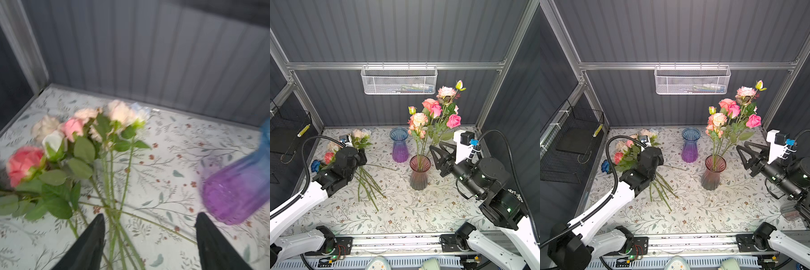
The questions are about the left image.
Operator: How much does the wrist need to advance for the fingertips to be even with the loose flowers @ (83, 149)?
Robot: Along the tool axis, the loose flowers @ (83, 149) sits beyond the tool tip by 23.7 cm.
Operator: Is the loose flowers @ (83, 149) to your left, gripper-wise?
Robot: Yep.
